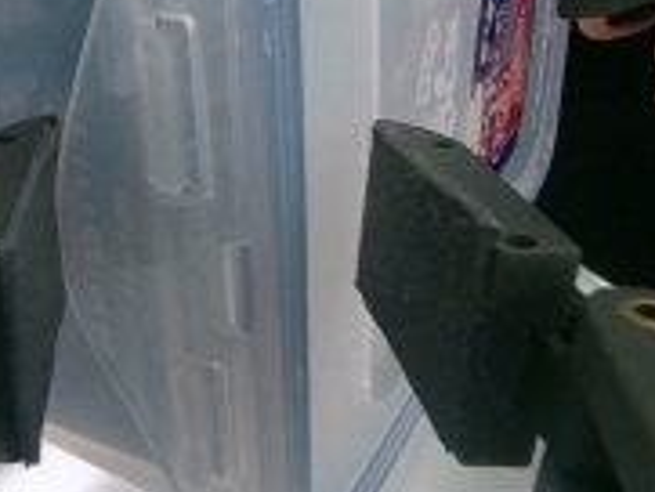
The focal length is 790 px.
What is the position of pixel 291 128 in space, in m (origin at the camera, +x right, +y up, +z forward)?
(-0.005, 0.017, 0.112)

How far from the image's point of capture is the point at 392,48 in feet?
0.547

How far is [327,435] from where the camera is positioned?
0.557ft

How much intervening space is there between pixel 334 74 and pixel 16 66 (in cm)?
5.9

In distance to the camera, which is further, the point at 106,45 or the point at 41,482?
the point at 41,482

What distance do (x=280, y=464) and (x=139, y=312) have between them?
0.125 feet

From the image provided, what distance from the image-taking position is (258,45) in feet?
0.339

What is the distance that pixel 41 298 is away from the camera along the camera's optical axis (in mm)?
91

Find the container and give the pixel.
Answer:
[298, 41]

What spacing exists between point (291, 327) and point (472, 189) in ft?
0.143

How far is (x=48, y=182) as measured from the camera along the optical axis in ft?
0.331

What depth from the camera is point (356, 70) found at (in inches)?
5.85

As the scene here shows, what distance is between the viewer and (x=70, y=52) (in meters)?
0.129

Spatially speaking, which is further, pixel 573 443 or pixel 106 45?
pixel 106 45

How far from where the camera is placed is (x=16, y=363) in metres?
0.079

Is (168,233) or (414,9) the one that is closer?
(168,233)

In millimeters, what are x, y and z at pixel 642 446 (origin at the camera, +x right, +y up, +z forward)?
(24, -15, 68)
